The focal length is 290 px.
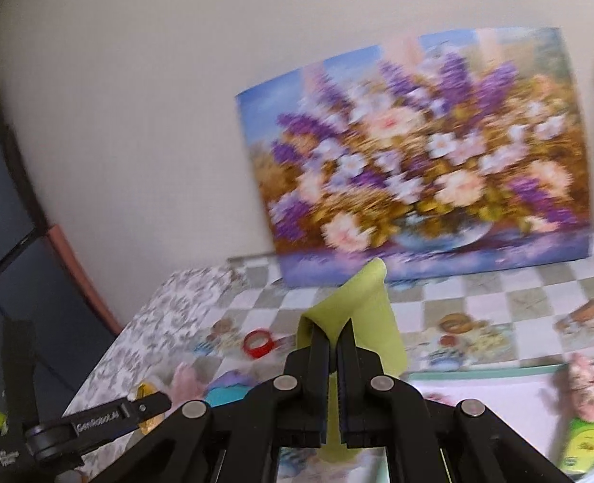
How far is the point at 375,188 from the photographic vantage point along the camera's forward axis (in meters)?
0.454

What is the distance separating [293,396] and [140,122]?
2.672ft

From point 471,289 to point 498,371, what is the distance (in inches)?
6.70

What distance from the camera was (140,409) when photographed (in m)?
0.181

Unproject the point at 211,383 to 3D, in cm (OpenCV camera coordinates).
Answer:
(-14.6, 23.2, 43.1)

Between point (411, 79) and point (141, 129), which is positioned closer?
point (411, 79)

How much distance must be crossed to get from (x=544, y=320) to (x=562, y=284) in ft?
0.268

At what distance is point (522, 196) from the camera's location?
1.146 ft

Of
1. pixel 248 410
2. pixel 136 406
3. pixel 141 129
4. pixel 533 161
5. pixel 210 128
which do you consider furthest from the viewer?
pixel 141 129

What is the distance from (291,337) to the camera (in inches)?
18.63

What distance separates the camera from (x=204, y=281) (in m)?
0.756

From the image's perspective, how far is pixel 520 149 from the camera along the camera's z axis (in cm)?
33.1

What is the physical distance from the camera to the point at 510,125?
1.073 ft

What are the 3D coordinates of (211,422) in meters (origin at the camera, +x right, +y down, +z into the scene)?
(-0.024, 0.048, 0.066)

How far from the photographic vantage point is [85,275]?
136.5 cm

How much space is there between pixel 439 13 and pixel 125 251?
1.190m

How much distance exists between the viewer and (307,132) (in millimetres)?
472

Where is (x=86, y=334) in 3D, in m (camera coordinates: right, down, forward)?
(-1.174, 0.491, 1.254)

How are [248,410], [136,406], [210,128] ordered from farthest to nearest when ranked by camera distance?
[210,128] > [136,406] > [248,410]

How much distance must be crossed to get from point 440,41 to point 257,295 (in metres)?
0.586

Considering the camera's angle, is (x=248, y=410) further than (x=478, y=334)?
No

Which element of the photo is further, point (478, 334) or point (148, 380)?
point (148, 380)

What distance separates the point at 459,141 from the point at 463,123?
2.8 centimetres
